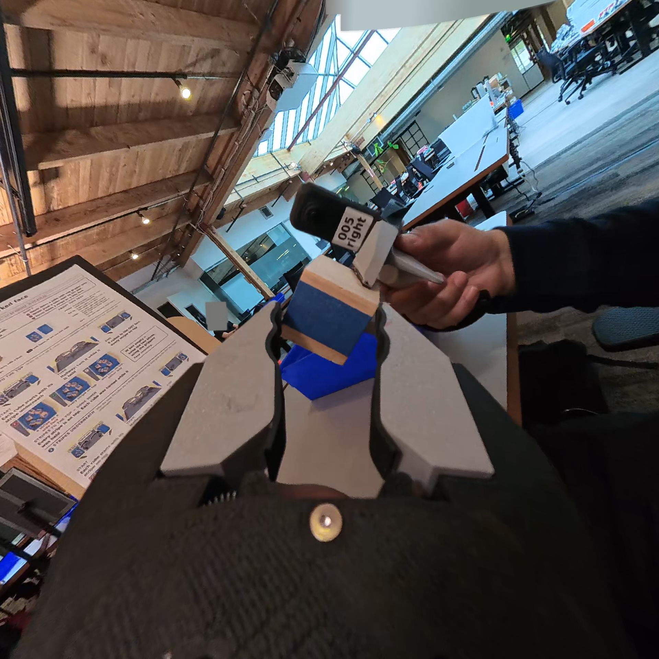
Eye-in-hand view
From point (137, 7), how far is point (506, 252)? (Unit: centimeters) Tell me briefly.

The Euclidean distance from point (137, 7) to point (506, 252) measures 373.9 centimetres.

Which one is deeper in the image, point (137, 7) or point (226, 60)? Use a full sentence.

When point (226, 60) and point (137, 7) are compared by camera distance, the farther is point (226, 60).

I'd like the distance from the camera to point (291, 556). (Unit: centimeters) Tell me briefly.

The camera sees point (291, 556) at a depth of 4.5 centimetres.

In this picture, how far from the camera is point (506, 252)? (Unit: centimeters) Use a full sentence.

From the look of it, point (506, 252) is 26.1 centimetres from the camera.

Distance of point (603, 238) from the lens? (Unit: centimeters) Tell me briefly.

Point (603, 238) sits 26.1 centimetres from the camera.

Depth comparison between point (494, 194) and point (155, 606): which is farther? Use a full sentence.

Given point (494, 194) and point (155, 606), the farther one from the lens is point (494, 194).

